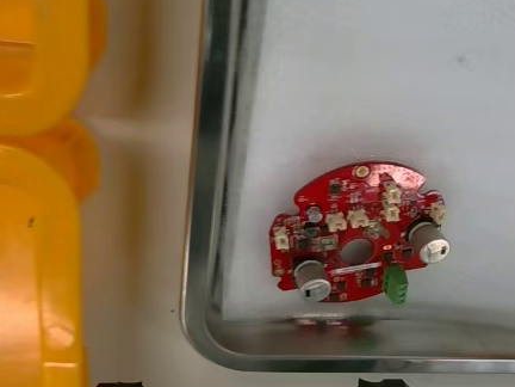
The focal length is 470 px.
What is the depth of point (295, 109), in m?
0.22
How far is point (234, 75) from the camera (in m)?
0.19
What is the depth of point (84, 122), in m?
0.22
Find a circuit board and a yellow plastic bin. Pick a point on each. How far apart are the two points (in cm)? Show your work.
Circuit board: pixel (355, 225), depth ≈ 23.3 cm
Yellow plastic bin: pixel (20, 277), depth ≈ 24.6 cm
Offset in the image plane ≈ 17.6 cm
Depth offset = 24.6 − 23.3 = 1.3 cm
Distance = √(offset in the image plane² + depth offset²) = √(17.6² + 1.3²) = 17.6 cm
